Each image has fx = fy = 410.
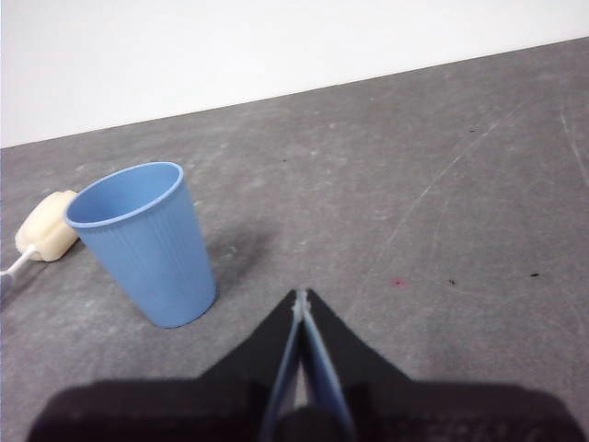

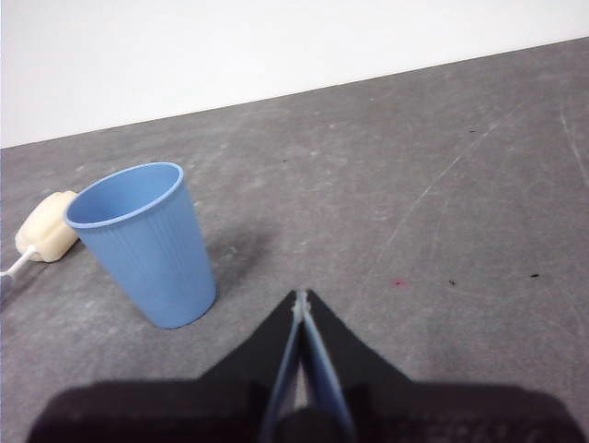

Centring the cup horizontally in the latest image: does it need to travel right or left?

right

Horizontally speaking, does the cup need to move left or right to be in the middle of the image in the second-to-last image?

right

